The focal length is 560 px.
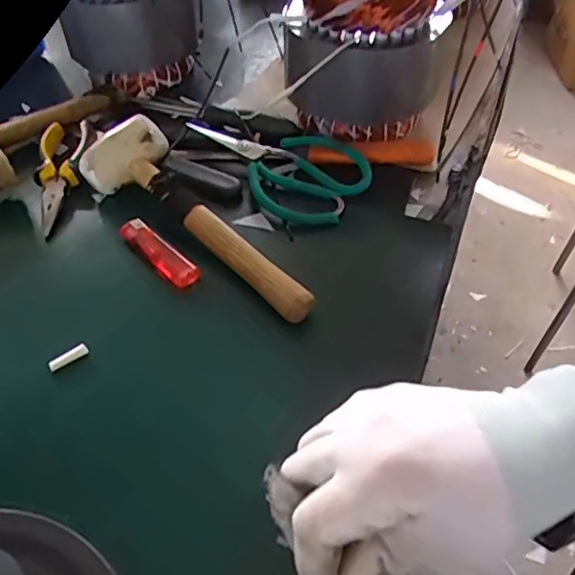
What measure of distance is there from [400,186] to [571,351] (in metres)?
1.016

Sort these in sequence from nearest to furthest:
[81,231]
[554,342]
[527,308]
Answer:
1. [81,231]
2. [554,342]
3. [527,308]

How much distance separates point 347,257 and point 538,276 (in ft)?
4.114

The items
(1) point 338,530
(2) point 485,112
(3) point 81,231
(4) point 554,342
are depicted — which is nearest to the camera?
(1) point 338,530

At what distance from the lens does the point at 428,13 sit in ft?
1.627

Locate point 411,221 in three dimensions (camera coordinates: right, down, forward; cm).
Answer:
(10.4, -5.6, 47.2)

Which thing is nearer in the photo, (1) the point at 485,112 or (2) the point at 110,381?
(2) the point at 110,381

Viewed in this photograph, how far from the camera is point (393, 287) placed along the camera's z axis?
437 mm

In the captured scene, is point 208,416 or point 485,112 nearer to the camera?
point 208,416

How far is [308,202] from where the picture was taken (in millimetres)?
488

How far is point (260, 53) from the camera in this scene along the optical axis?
29.20 inches

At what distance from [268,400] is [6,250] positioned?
259 millimetres

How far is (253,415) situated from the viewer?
398mm

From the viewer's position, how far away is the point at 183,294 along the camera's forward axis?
0.429 meters

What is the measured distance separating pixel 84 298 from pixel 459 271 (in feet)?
4.002

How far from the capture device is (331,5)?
0.484 meters

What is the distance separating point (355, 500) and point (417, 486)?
0.083ft

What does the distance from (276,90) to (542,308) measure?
1.098 m

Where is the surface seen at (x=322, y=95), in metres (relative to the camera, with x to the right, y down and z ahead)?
(0.035, -0.191, 0.561)

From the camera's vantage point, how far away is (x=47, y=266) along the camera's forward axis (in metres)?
0.452

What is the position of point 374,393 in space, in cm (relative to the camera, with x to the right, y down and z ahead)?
(4.4, 5.3, 28.2)

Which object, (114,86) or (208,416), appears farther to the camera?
(114,86)

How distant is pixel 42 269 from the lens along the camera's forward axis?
45.0 cm
